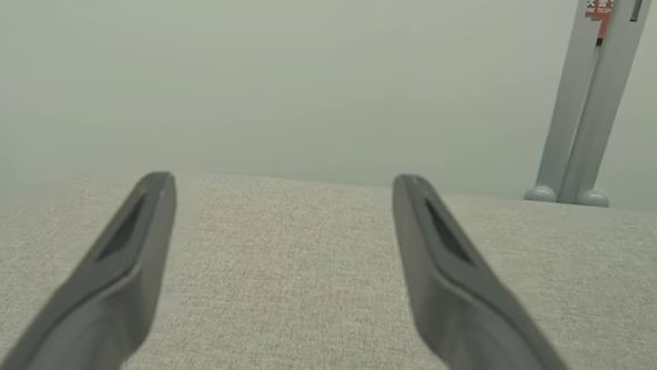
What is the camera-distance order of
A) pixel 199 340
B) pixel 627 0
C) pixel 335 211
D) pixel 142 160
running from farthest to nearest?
pixel 142 160
pixel 627 0
pixel 335 211
pixel 199 340

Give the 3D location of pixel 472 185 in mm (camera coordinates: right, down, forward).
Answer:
(198, -1, 782)

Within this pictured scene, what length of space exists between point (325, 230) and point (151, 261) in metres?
0.31

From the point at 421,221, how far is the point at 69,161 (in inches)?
33.26

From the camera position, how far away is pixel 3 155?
2.733 feet

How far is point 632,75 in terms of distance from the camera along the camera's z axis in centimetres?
69.7

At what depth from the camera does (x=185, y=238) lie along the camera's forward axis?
379 millimetres

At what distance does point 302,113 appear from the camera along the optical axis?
755mm

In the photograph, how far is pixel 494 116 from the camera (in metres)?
0.73

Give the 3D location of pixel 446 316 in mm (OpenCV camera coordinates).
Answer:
(18, 20, 86)

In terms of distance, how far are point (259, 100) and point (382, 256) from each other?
0.44m

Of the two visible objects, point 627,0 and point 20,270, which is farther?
point 627,0

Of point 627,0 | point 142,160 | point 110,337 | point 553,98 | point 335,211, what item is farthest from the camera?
point 142,160

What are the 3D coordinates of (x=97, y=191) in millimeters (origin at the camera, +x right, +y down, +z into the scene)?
(-197, 6, 446)

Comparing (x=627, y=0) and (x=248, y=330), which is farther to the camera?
(x=627, y=0)

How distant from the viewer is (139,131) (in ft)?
2.60

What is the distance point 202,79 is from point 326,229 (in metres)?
0.43

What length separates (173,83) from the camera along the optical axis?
2.463 ft

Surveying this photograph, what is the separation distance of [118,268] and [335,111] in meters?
0.68

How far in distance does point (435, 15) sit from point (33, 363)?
0.68 meters

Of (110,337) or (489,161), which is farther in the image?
(489,161)

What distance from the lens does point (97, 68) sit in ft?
2.46

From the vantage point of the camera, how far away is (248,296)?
32.4 cm
